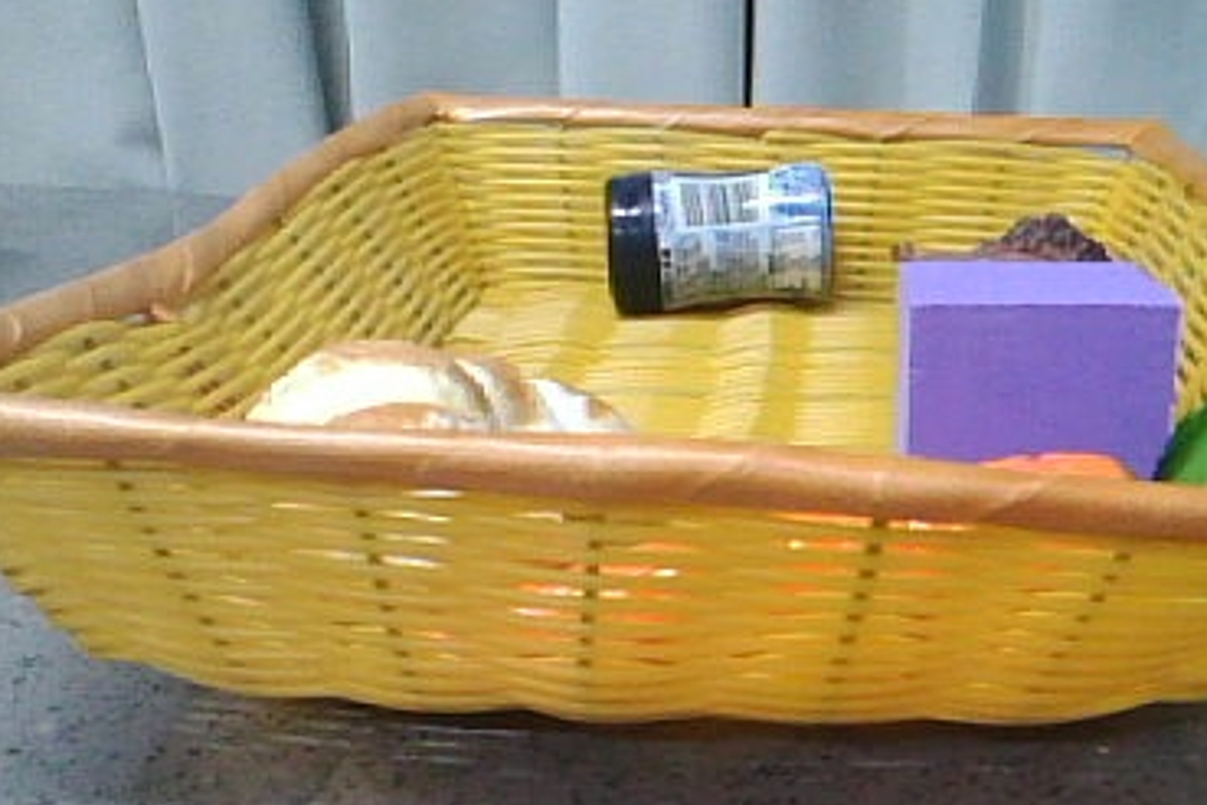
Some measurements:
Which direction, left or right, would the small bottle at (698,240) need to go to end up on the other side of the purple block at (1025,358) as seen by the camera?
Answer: Right.
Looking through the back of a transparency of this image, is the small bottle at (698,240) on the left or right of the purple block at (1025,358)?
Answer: Right.
